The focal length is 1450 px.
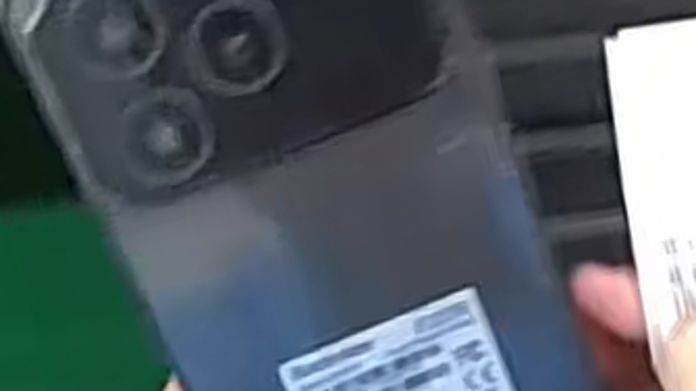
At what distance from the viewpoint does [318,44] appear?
26.0 cm

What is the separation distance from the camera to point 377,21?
26.1cm

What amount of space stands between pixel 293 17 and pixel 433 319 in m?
0.064

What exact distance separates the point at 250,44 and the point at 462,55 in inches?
1.52

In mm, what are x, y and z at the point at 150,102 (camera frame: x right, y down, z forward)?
(-34, -16, 256)

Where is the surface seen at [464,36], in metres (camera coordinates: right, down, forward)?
(0.021, -0.029, 0.264)

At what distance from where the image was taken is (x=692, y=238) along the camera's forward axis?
0.281 m

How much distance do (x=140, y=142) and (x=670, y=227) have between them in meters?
0.103

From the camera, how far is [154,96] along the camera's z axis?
10.06 inches

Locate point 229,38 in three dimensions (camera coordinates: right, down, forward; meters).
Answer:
(-0.020, -0.027, 0.256)

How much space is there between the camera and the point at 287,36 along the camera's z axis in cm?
25.8

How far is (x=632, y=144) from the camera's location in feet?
0.912

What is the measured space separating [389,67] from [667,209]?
6.3cm

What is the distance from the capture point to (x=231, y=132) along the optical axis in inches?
10.29

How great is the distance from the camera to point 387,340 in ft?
0.912

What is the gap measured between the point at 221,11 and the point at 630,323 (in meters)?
0.106

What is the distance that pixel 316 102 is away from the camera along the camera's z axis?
0.861 ft

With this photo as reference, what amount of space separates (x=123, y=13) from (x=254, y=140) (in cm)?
3.2
